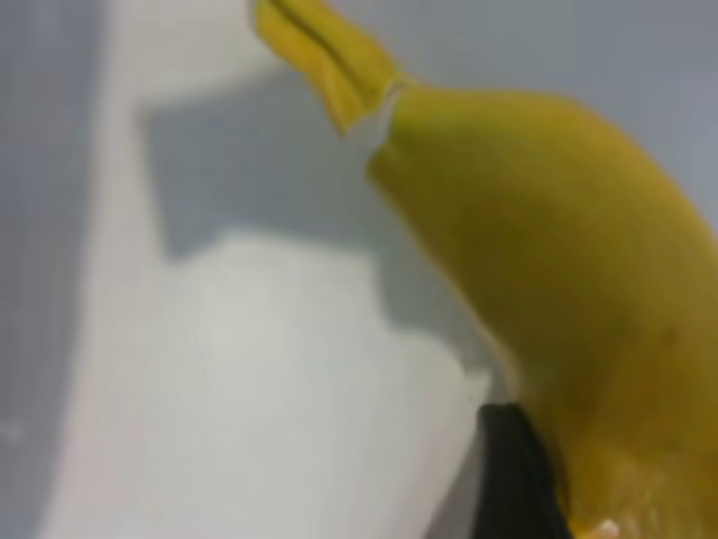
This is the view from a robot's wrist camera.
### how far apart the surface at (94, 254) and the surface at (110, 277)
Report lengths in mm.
7 millimeters

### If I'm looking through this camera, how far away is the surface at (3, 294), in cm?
14.7 centimeters

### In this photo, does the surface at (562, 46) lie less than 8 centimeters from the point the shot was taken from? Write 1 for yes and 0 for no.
0

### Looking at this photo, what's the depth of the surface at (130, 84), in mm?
135 millimeters

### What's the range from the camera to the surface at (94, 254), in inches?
5.7 inches

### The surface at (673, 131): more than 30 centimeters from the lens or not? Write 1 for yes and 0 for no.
0

